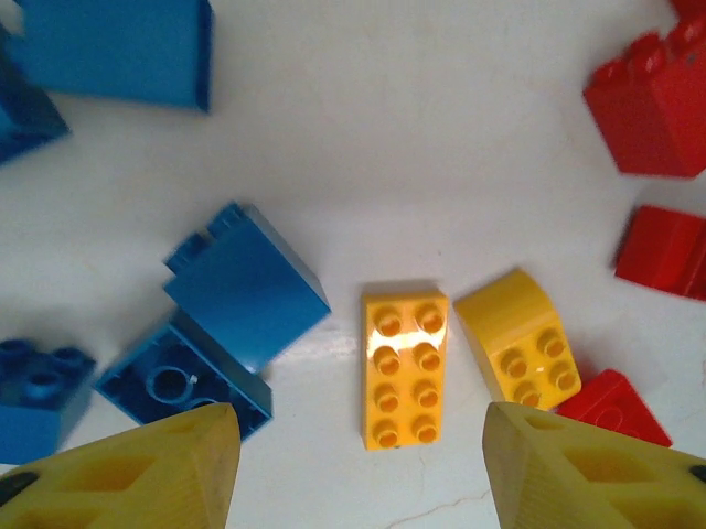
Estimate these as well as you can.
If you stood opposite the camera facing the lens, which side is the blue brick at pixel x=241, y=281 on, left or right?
right
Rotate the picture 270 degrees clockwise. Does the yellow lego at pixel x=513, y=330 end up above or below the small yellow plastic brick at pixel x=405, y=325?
above
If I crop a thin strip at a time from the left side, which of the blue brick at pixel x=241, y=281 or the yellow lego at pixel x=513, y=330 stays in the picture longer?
the yellow lego
